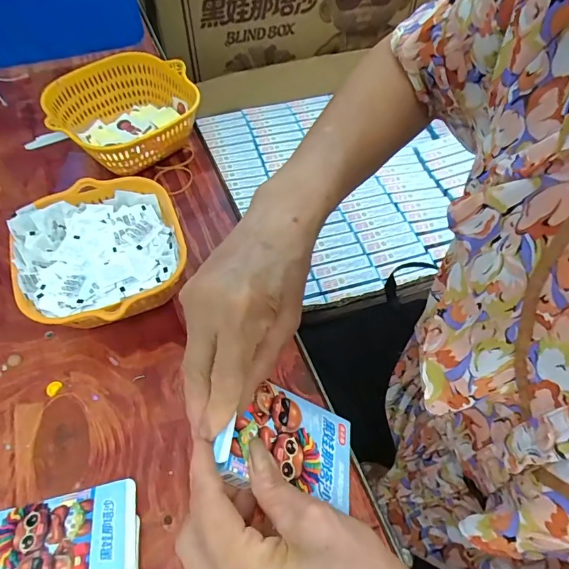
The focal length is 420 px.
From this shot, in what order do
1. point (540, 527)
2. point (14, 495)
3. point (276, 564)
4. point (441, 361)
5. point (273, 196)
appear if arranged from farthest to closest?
point (14, 495) > point (273, 196) > point (441, 361) > point (540, 527) > point (276, 564)

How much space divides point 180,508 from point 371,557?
174 mm

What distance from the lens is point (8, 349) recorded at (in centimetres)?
36.5

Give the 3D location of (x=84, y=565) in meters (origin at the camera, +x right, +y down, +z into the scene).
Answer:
(-0.132, 0.186, 0.275)

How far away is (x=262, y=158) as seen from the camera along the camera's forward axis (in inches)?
29.24

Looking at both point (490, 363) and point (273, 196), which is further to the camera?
point (273, 196)

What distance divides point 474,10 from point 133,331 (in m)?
0.36

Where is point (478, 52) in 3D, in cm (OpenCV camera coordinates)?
(12.4, -14.8, 26.6)

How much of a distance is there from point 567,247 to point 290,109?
2.367ft

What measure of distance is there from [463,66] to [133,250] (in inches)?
11.92

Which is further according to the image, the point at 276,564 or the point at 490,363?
the point at 490,363

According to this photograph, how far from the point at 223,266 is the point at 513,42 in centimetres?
19.7

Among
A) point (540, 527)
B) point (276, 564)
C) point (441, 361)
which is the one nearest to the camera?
point (276, 564)

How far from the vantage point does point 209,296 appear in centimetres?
22.4

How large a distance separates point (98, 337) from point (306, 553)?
0.889ft

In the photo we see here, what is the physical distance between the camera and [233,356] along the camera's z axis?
0.22m

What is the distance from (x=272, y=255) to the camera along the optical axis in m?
0.24

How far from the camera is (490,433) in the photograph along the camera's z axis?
258 millimetres

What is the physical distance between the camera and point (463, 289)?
24.0cm

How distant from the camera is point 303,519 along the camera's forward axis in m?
0.20

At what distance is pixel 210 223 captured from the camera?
0.45 meters

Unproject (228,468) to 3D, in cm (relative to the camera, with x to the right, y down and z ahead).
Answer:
(-3.1, 10.2, 23.1)

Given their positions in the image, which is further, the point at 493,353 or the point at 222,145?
the point at 222,145
